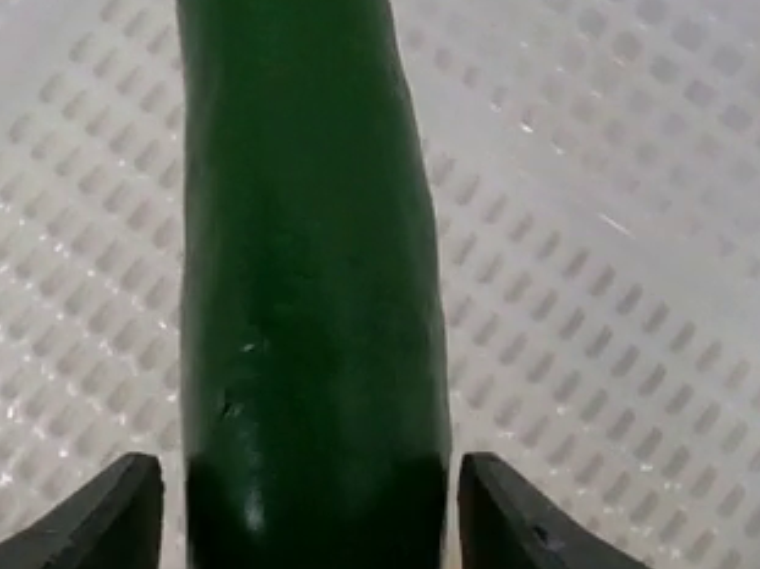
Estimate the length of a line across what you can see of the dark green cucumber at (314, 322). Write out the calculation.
Actual span ≈ 3.6 cm
Opposite edges: (181, 328), (440, 318)
Span in pixels = √((440 − 181)² + (328 − 318)²) = 259 px
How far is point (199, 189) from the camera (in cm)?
13.1
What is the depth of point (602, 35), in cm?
23.0
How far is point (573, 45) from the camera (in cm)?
23.9
